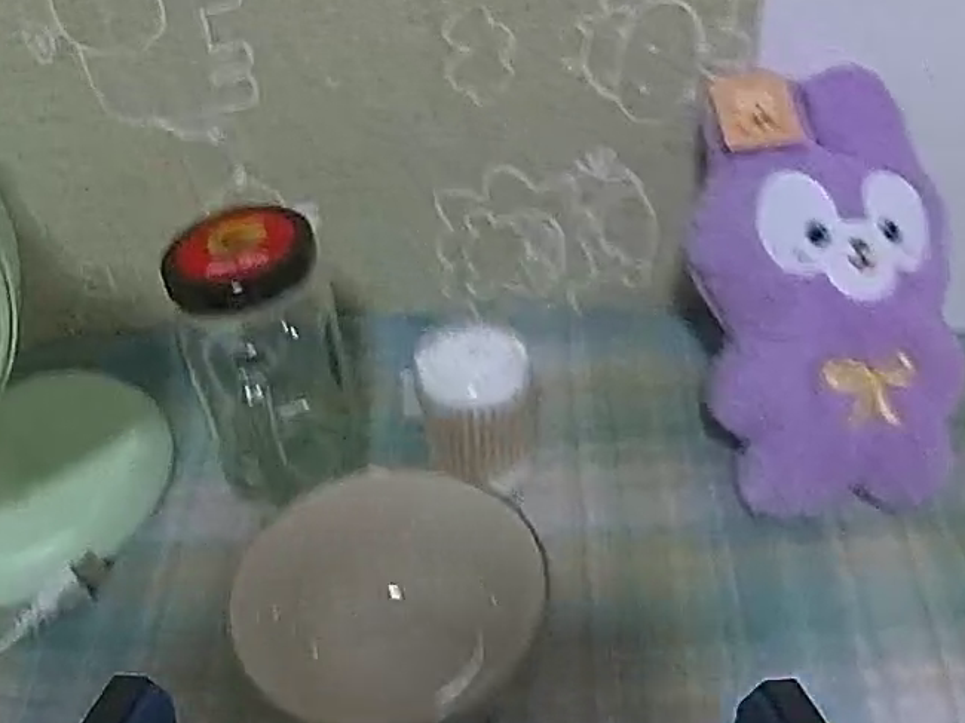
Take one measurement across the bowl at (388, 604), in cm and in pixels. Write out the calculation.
Actual size ≈ 12.5 cm
Opposite edges: (229, 604), (545, 604)
Apparent size = 545 - 229 = 316 px
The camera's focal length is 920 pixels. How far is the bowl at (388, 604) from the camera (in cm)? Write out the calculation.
Depth = focal length × actual size / apparent size = 920 × 12.5 / 316 = 36.4 cm
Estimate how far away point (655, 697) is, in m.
0.382
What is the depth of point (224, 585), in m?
0.446
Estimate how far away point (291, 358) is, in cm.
40.8
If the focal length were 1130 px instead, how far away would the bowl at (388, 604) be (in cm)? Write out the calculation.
Depth = focal length × actual size / apparent size = 1130 × 12.5 / 316 = 44.7 cm
